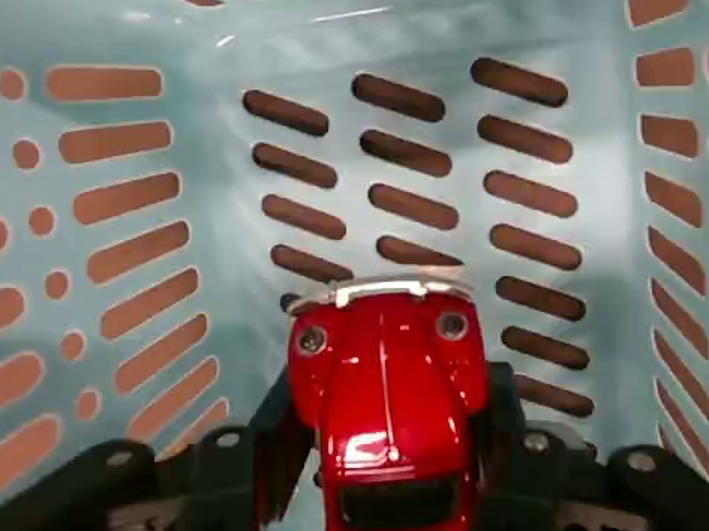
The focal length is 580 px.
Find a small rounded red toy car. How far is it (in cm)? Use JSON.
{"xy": [385, 353], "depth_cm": 12.3}
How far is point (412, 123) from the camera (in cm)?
22.7
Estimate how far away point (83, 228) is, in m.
0.177
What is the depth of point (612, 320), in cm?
23.3
